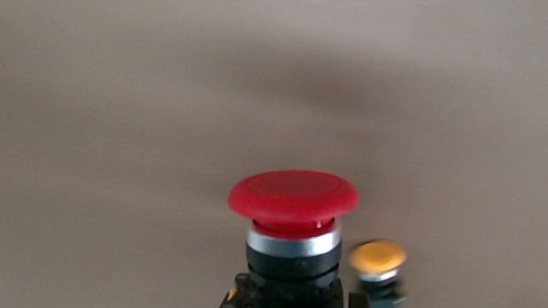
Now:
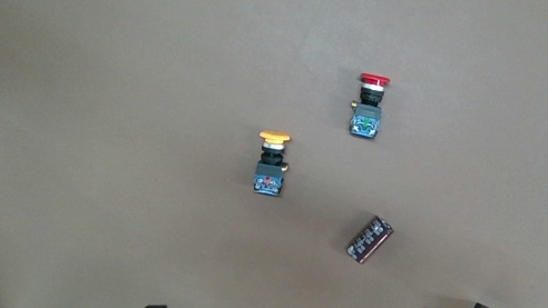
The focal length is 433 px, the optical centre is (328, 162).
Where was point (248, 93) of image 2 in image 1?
hidden
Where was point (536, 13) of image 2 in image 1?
out of view
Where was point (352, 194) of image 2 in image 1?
[502, 298]
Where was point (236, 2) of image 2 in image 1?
[275, 66]
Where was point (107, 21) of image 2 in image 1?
[85, 138]
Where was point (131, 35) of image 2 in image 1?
[127, 150]
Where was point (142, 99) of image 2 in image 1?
[170, 236]
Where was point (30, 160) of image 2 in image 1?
out of view
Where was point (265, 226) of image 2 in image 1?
out of view
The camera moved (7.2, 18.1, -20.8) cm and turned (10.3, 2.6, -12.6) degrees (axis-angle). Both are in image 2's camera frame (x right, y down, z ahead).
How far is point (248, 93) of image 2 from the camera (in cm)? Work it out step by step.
Same point in image 1: hidden, so can't triangulate
Depth by eye ≈ 56.3 cm
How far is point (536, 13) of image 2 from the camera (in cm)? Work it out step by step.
Same point in image 1: out of view, so can't triangulate
Depth by eye ≈ 54.0 cm
